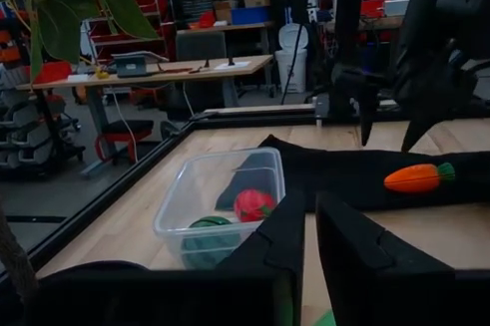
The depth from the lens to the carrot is 44 centimetres.
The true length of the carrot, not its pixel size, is 9 centimetres.
